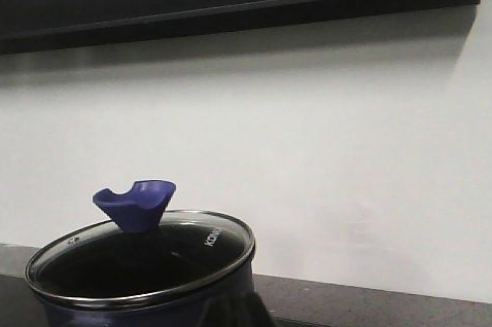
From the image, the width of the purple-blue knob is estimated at 0.048 m.
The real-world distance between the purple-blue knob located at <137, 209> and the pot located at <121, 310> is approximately 0.077 m.
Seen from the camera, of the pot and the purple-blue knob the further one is the purple-blue knob.
